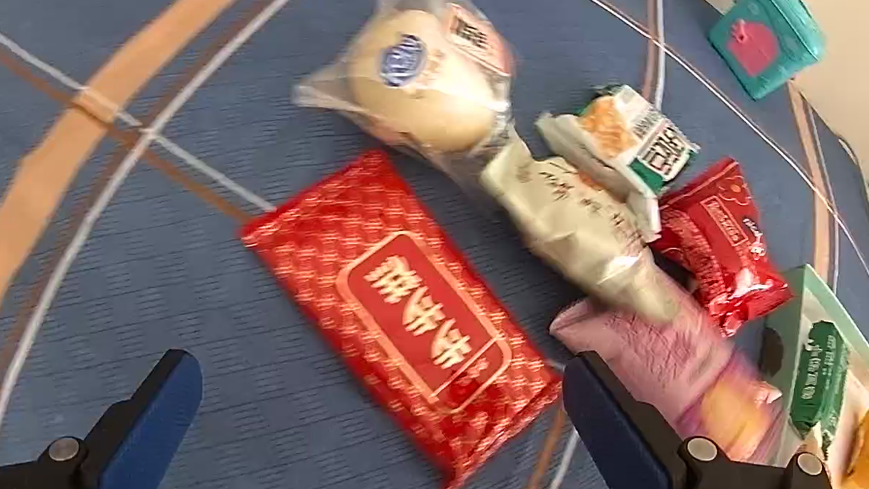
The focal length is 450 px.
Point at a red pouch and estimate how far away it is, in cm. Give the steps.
Pixel: (358, 252)
Opposite edges: (346, 362), (468, 264)
Size in pixels = sqrt((468 - 346)^2 + (362 - 264)^2) = 156 px
Actual size ≈ 5.3 cm
Distance = focal length * actual size / size in pixels = 450 * 5.3 / 156 = 15.3 cm
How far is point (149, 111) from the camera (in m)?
0.16
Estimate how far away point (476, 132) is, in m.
0.14
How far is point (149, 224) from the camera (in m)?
0.14
